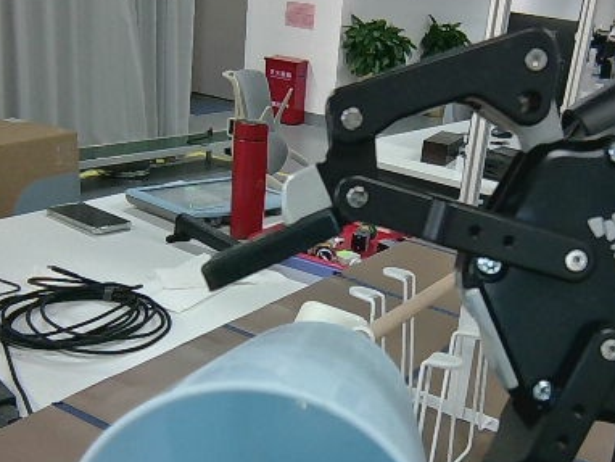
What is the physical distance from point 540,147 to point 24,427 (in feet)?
2.035

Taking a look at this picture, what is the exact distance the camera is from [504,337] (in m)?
0.195

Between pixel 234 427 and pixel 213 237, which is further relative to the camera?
pixel 213 237

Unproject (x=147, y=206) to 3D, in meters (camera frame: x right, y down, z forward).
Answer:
(-0.316, -0.047, 1.533)

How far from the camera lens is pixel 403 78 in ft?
0.614

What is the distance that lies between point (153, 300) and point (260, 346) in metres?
0.987

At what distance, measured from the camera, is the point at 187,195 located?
157.4cm

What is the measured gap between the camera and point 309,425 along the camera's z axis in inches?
8.57

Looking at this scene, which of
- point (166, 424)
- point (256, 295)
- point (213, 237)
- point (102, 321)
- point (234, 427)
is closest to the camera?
point (166, 424)

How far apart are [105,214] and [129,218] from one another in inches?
1.75

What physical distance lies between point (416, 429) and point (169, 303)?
0.991 m

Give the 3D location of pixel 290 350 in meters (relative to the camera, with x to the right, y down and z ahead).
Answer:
(-0.004, 0.029, 0.181)

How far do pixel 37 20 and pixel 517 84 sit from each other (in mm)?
4088

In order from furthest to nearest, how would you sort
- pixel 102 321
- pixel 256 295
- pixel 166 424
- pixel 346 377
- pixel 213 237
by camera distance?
pixel 213 237 → pixel 256 295 → pixel 102 321 → pixel 166 424 → pixel 346 377

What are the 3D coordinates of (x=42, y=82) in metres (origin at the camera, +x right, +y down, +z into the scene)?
(-1.337, -0.748, 4.013)

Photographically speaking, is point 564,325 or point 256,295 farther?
point 256,295

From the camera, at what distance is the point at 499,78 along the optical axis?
0.619 ft

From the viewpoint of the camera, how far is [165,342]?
3.395 ft

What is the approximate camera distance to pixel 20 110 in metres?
3.960

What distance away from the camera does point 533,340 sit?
194 mm

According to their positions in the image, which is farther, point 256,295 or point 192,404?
point 256,295

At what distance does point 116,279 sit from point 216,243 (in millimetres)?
201

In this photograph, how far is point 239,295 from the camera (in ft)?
3.924
